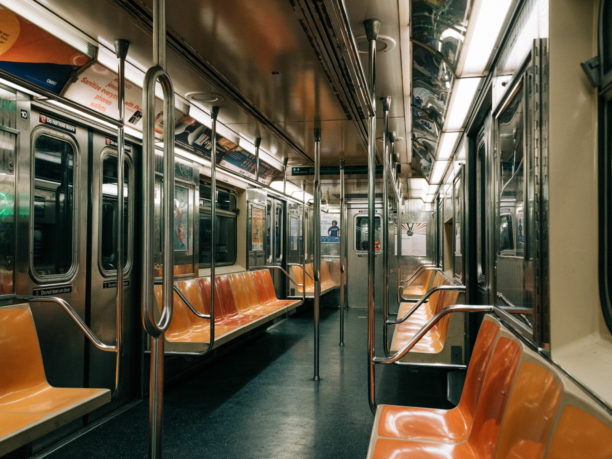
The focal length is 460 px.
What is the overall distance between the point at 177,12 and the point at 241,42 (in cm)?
48

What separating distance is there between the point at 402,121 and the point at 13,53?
11.5 ft

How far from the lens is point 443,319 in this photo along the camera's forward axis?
375 cm

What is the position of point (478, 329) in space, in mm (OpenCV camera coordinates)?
(1391, 811, 3729)

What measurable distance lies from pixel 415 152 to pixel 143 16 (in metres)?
4.54

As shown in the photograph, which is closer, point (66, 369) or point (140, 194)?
point (66, 369)

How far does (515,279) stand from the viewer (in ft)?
7.05

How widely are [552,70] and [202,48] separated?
6.99ft

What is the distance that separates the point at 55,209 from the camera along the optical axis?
3148 millimetres

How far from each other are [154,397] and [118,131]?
1696 mm

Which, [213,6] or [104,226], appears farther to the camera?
[104,226]

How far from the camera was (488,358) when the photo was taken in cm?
202

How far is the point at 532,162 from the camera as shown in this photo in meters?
1.73

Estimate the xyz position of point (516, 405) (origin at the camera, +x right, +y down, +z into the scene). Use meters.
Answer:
(0.67, 0.56, 1.47)

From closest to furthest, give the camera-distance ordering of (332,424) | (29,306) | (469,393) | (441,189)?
1. (469,393)
2. (29,306)
3. (332,424)
4. (441,189)

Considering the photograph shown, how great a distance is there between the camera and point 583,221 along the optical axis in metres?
1.58

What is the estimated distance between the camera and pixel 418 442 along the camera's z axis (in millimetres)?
1911

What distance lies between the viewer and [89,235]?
11.1 feet

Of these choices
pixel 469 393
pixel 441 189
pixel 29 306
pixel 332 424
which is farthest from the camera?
pixel 441 189

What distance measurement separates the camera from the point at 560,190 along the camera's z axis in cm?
158

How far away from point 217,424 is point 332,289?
6.50m

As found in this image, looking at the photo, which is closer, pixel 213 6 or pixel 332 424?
pixel 213 6

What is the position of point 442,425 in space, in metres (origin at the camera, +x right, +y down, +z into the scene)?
(0.62, 0.89, 2.11)
